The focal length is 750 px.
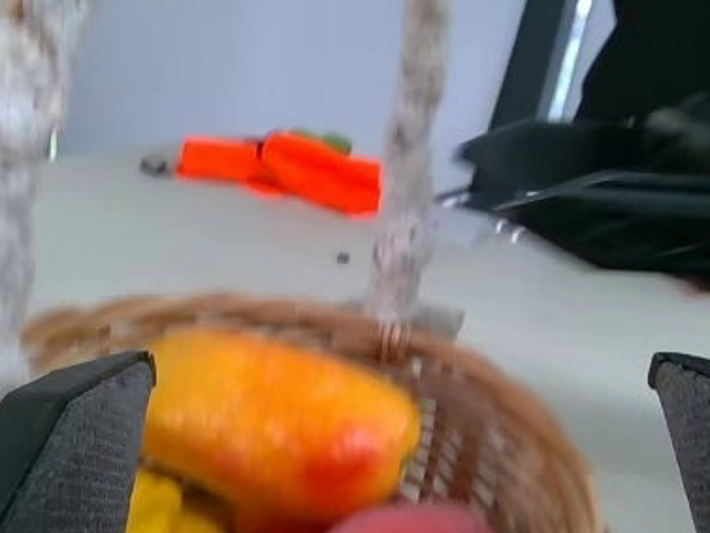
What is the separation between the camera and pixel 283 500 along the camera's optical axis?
0.216 meters

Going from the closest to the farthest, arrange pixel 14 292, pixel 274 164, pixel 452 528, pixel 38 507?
pixel 38 507, pixel 14 292, pixel 452 528, pixel 274 164

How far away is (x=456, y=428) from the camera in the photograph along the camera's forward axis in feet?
0.821

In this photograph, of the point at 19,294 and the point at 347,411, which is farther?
the point at 347,411

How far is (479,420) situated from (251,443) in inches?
3.00

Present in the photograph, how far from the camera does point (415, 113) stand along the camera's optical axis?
0.760 ft

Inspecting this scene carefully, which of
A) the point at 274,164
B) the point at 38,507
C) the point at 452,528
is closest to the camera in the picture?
the point at 38,507

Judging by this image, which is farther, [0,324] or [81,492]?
[0,324]

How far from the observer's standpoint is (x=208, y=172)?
0.772 m

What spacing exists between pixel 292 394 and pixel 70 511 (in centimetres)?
14.9

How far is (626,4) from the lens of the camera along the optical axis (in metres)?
0.828

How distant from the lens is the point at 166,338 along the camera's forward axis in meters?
0.245

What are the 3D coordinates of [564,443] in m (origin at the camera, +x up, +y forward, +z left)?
(-0.049, 0.205, -0.058)

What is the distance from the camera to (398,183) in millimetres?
246

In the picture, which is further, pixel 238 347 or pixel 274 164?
pixel 274 164

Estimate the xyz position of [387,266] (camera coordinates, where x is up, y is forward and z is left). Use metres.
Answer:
(0.000, 0.257, -0.011)

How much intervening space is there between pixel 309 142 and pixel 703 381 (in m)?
0.702

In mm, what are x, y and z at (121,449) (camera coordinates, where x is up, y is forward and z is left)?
(-22, 88, 28)

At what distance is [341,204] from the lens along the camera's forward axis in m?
0.752

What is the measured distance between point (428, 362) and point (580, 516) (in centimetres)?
9.4

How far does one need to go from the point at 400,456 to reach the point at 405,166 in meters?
0.091

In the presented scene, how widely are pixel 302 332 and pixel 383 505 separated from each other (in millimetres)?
80

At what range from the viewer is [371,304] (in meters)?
0.265
